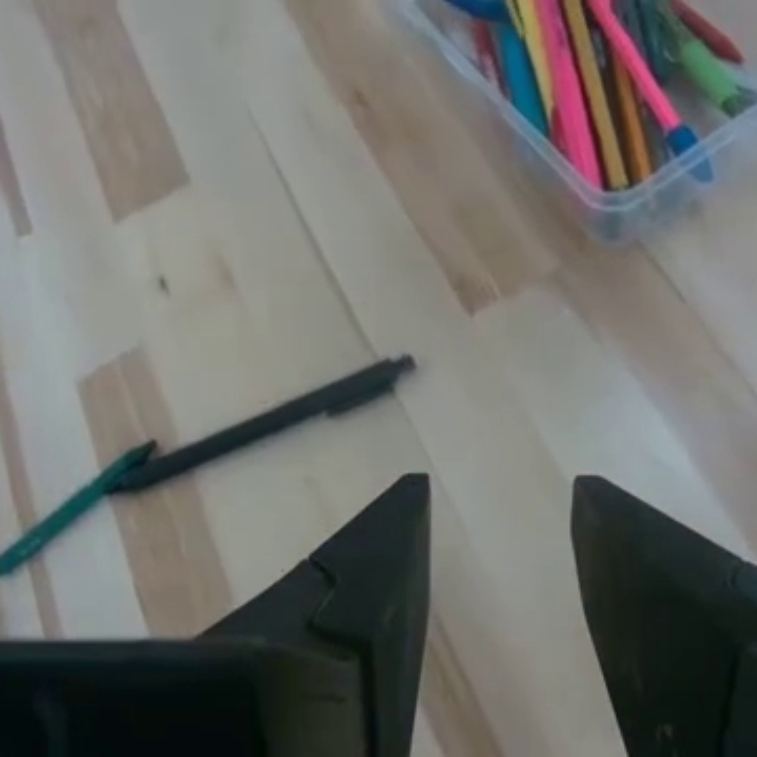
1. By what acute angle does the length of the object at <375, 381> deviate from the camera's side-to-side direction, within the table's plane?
18°
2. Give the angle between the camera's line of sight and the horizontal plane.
64°
